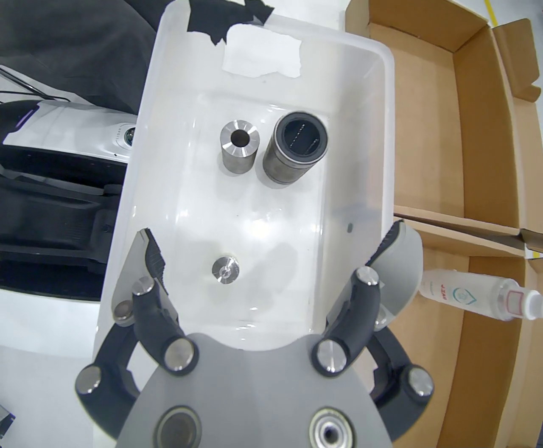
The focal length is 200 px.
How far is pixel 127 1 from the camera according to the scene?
35.7cm

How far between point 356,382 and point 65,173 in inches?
28.81

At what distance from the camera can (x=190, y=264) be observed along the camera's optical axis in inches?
8.78

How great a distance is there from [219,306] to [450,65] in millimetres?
507

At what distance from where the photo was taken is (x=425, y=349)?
0.243m

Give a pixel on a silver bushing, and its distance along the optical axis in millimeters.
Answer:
(240, 146), 204 millimeters

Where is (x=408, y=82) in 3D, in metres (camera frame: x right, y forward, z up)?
(0.215, 0.284, 0.199)

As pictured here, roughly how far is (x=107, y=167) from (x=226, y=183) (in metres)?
0.404

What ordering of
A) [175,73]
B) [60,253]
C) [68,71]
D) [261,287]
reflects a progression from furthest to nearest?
1. [60,253]
2. [68,71]
3. [261,287]
4. [175,73]

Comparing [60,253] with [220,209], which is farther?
[60,253]

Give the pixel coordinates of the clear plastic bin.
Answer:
[139, 127]

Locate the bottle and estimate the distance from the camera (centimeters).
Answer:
(475, 294), 17.8 centimeters

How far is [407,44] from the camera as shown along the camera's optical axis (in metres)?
0.291

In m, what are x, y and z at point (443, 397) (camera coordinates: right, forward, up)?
(0.243, 0.240, -0.246)

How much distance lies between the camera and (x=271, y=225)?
23.9cm

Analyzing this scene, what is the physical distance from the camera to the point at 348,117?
227 mm

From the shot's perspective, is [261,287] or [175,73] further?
[261,287]

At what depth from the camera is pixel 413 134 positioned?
0.275 metres

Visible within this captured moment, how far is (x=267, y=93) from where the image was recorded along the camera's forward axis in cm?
23.7

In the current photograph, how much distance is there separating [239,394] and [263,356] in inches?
0.43

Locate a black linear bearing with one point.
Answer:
(295,146)
